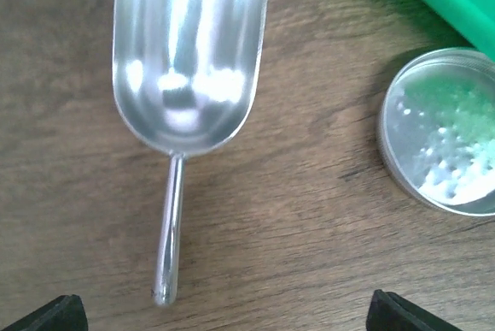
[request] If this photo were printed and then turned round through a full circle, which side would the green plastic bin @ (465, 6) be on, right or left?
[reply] Right
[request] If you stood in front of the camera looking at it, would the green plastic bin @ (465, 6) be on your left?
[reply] Yes
